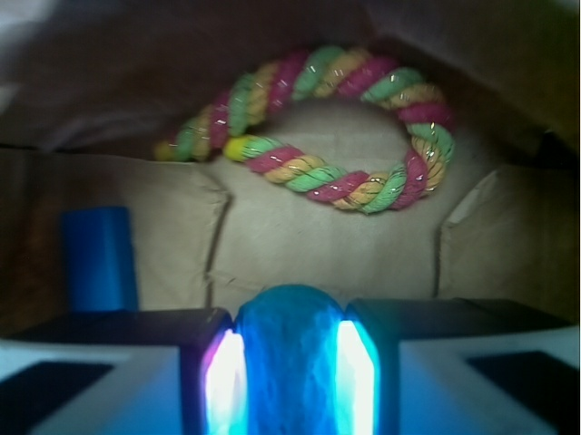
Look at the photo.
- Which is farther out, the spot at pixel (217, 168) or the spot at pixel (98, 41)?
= spot at pixel (217, 168)
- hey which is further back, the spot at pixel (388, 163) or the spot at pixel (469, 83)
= spot at pixel (388, 163)
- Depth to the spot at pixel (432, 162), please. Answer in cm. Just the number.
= 12.0
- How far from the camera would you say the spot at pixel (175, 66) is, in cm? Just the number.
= 11.3
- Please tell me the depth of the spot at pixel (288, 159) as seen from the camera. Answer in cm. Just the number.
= 12.9
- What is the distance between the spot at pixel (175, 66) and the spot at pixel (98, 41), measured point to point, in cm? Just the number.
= 3.9
